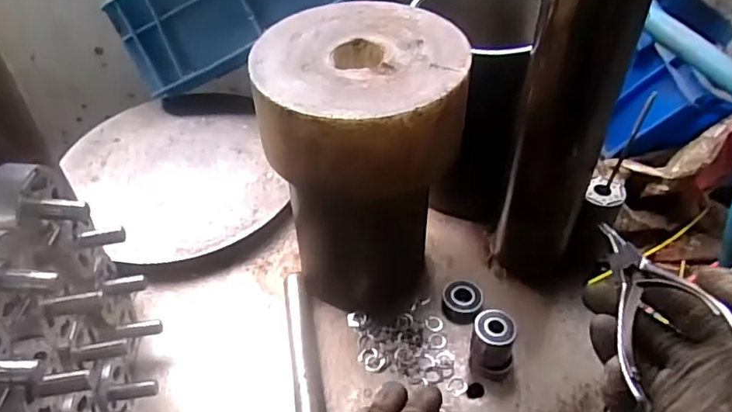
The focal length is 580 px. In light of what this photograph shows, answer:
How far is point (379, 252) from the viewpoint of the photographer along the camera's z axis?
1.485 feet

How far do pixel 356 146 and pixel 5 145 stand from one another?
225 millimetres

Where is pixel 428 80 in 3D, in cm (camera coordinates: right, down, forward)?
(3.9, -7.9, 36.2)

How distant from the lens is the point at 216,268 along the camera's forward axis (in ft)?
1.76

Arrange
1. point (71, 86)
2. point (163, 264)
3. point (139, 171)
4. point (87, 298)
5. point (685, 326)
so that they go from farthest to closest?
point (71, 86) > point (139, 171) > point (163, 264) > point (685, 326) > point (87, 298)

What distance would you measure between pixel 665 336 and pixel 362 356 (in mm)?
219

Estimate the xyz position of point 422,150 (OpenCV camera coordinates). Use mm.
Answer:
(36, -36, 375)

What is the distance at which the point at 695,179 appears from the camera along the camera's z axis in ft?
2.09

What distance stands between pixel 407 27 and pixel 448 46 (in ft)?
0.12

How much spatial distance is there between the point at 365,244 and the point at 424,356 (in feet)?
0.35

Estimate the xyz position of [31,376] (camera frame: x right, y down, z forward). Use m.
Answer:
(-0.156, 0.080, 0.267)

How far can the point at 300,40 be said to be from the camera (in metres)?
0.40

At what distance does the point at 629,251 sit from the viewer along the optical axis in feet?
1.34

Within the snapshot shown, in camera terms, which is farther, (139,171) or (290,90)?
(139,171)

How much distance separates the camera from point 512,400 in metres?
0.45

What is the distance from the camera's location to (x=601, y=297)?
1.323 ft

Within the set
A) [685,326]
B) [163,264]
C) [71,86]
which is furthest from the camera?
[71,86]

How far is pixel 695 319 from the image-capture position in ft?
1.24

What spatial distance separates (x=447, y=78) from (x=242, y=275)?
277mm

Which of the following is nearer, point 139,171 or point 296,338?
point 296,338

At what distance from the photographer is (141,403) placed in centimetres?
44.8

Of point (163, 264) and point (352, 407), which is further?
point (163, 264)

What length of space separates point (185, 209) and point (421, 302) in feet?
0.80
